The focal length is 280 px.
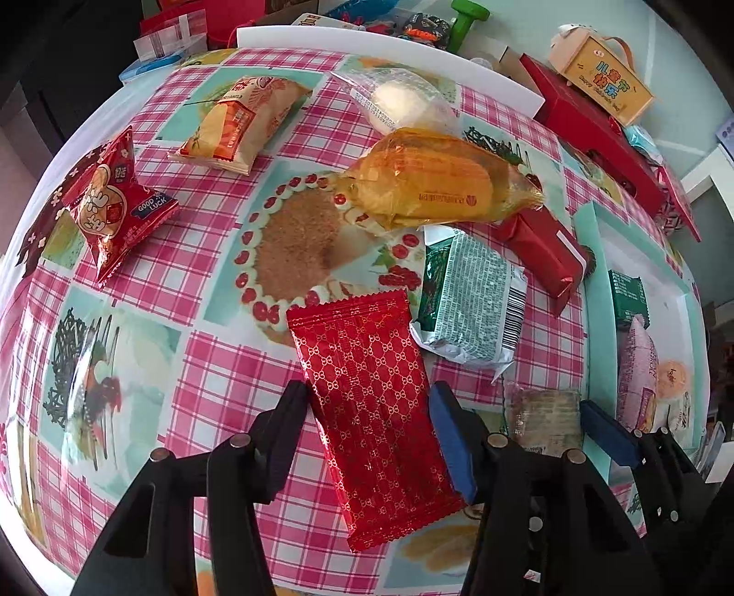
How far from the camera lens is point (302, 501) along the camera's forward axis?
11.0cm

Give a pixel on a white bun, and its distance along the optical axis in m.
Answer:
(399, 101), 0.139 m

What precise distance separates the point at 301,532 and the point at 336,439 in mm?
56

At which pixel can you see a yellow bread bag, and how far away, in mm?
(440,183), 123 mm

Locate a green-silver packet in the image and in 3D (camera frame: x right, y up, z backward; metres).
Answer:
(472, 302), at (0.050, 0.006, -0.125)

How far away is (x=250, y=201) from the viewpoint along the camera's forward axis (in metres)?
0.147

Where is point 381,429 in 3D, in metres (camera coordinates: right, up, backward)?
(0.007, -0.050, -0.116)

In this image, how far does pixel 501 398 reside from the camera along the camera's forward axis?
0.460 ft

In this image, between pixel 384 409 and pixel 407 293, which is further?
pixel 407 293

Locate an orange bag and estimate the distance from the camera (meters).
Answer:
(238,124), 0.126 meters

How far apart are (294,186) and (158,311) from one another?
0.352 ft

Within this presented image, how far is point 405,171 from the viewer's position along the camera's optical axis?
0.387 feet

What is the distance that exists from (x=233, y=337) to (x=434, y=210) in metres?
0.115

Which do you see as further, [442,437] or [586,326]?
[586,326]

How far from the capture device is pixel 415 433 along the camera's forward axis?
0.118m

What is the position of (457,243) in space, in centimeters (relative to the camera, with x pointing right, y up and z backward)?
(4.5, 3.6, -13.1)

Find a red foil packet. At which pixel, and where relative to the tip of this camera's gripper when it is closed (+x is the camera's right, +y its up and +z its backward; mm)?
(541,247), offset (112, 78, -20)

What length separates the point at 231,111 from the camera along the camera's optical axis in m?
0.122

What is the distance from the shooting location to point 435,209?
127mm

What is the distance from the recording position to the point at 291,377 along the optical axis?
126 mm

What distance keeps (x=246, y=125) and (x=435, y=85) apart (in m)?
0.197

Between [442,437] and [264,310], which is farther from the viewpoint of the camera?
[264,310]

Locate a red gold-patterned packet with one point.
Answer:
(371, 412)
